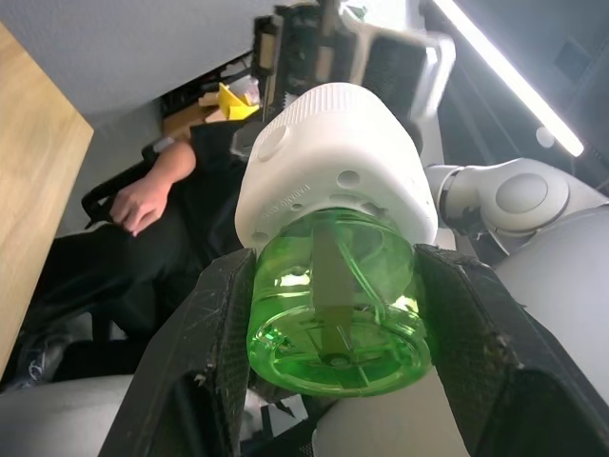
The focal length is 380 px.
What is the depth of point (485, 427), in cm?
6.6
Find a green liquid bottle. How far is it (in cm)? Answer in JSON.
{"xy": [337, 330], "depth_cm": 8.3}
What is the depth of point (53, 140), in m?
0.427
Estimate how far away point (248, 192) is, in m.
0.101
